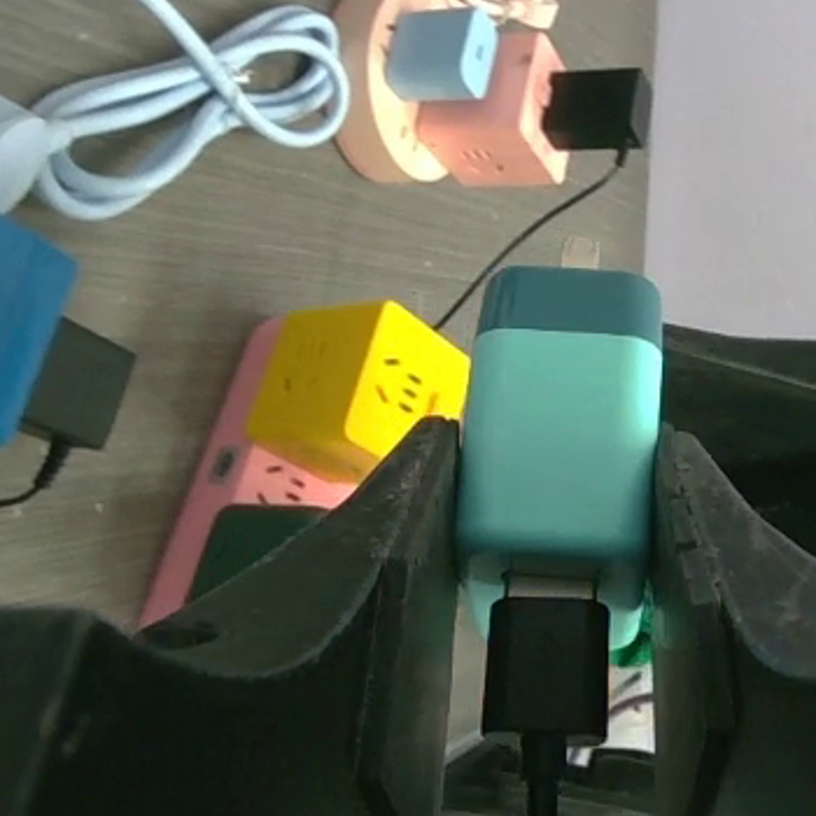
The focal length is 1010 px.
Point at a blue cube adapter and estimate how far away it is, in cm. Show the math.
Pixel: (558, 460)
Edge pixels: (548, 577), (576, 269)
Apparent size = sqrt((576 - 548)^2 + (577 - 269)^2) = 309 px
Real size ≈ 4.3 cm
Distance = focal length * real size / apparent size = 1010 * 4.3 / 309 = 14.1 cm
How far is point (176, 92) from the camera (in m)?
0.38
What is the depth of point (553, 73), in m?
0.51
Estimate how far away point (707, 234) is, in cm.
92.4
